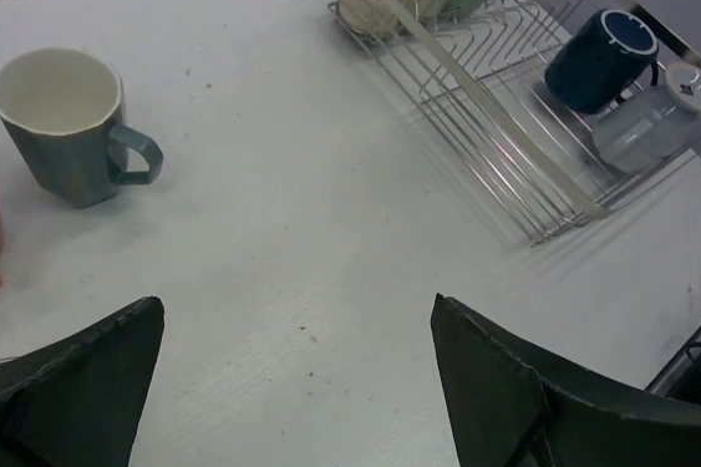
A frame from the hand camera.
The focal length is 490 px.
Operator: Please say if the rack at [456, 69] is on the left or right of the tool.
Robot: right
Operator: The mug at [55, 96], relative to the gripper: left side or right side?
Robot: left
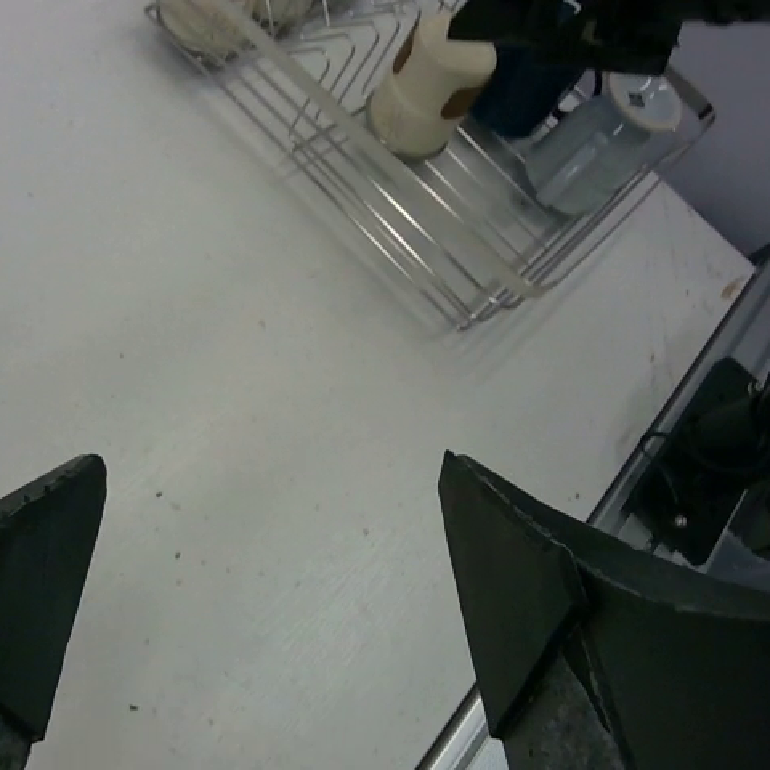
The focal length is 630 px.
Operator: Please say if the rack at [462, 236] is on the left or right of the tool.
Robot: right
